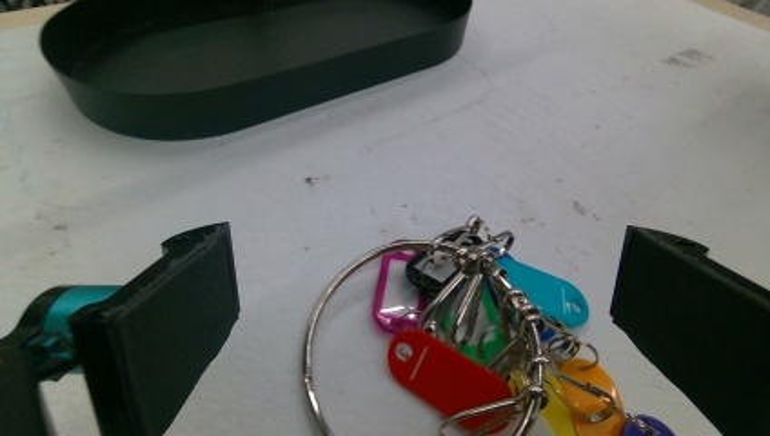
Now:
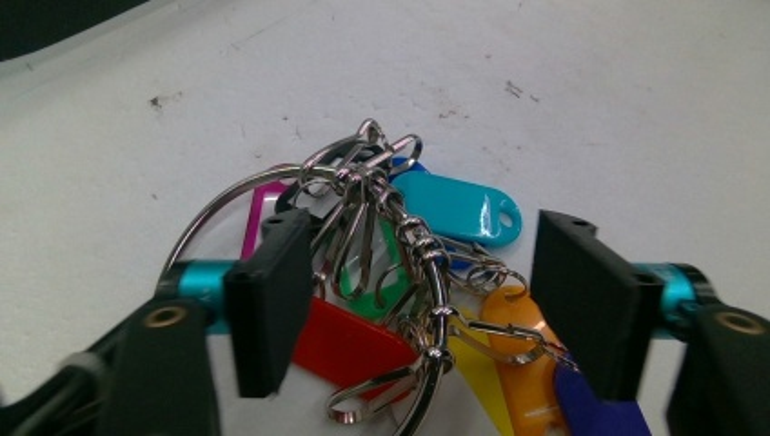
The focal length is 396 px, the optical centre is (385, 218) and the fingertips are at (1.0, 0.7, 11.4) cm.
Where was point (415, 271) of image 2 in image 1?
[515, 331]
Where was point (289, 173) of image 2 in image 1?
[410, 247]
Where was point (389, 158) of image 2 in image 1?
[491, 246]
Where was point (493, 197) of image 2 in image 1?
[566, 288]
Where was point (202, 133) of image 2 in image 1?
[343, 208]
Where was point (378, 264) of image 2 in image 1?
[480, 324]
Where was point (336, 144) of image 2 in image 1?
[454, 230]
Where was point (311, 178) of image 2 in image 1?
[435, 252]
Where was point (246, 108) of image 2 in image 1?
[375, 194]
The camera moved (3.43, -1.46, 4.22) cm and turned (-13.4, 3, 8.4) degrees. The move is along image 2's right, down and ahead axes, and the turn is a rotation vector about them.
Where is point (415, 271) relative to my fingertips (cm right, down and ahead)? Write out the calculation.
Match in image 1: (515, 331)
Lens distortion: small
With the camera's turn undone = (515, 331) rotated by (13.4, -3, -8.4) degrees = (496, 217)
Shift in x = 496 - 415 = 81 px
Pixels from centre = 496 - 385 = 111 px
Depth = (focal length * move right - pixels from centre * move ahead) / shift = (396 * 3.43 - 111 * 4.22) / 81 = (1358.28 - 468.42) / 81 = 889.86 / 81 = 11.0 cm
Right of the camera = (x - centre x) * depth / focal length = (415 - 385) * 11.0 / 396 = 0.8 cm
Down from the camera = (y - centre y) * depth / focal length = (271 - 218) * 11.0 / 396 = 1.5 cm
From the fingertips = (right, down, depth) - fingertips = (0.8, 1.5, 11.0) - (1.0, 0.7, 11.4) = (-0.2, 0.8, -0.4) cm
Between the fingers? yes
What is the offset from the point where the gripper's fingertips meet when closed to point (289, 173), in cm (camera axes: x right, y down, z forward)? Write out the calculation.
Match in image 1: (410, 247)
Lens distortion: small
With the camera's turn undone = (410, 247) rotated by (13.4, -3, -8.4) degrees = (387, 152)
Shift in x = 387 - 289 = 98 px
Pixels from centre = 387 - 385 = 2 px
Depth = (focal length * move right - pixels from centre * move ahead) / shift = (396 * 3.43 - 2 * 4.22) / 98 = (1358.28 - 8.44) / 98 = 1349.84 / 98 = 13.8 cm
Right of the camera = (x - centre x) * depth / focal length = (289 - 385) * 13.8 / 396 = -3.3 cm
Down from the camera = (y - centre y) * depth / focal length = (173 - 218) * 13.8 / 396 = -1.6 cm
From the fingertips = (right, down, depth) - fingertips = (-3.3, -1.6, 13.8) - (1.0, 0.7, 11.4) = (-4.3, -2.3, 2.4) cm
Between the fingers? no
